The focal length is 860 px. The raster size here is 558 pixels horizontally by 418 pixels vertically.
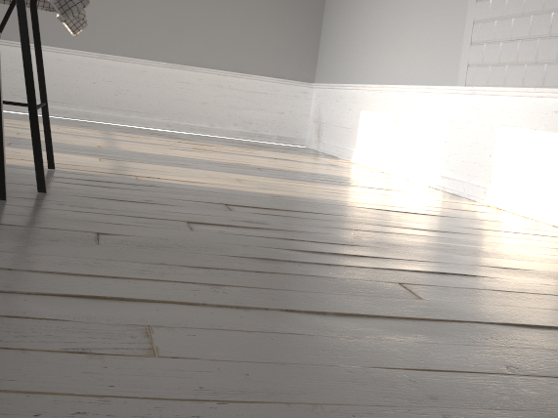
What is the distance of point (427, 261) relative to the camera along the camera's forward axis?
232cm

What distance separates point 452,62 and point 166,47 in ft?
11.2

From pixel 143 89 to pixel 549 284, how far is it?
5939 millimetres

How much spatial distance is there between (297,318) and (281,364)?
290 millimetres

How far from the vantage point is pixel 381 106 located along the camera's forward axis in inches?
240

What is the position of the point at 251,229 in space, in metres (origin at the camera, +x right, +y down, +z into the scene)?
(-0.08, 0.06, 2.49)

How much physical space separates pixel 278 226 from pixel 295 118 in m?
5.47

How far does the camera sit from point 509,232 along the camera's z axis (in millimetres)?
3202

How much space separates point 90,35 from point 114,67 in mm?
347

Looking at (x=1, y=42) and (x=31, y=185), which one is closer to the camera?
(x=31, y=185)

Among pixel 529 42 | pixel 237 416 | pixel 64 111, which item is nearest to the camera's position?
pixel 237 416

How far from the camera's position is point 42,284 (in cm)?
154

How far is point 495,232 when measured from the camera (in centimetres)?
315

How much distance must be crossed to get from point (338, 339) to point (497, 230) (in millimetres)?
1936

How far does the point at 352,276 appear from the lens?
1.97m

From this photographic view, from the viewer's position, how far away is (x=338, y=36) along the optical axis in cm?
737

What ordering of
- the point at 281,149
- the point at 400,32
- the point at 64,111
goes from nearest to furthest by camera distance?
the point at 400,32 → the point at 281,149 → the point at 64,111

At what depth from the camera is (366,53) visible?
6.56 meters

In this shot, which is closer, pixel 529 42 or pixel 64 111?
pixel 529 42

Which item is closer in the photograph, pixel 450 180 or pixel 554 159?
pixel 554 159

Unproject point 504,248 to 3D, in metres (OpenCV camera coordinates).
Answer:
(0.72, 0.13, 2.76)

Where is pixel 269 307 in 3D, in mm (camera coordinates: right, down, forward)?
(-17, 175, 1584)

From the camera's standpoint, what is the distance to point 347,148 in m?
6.81
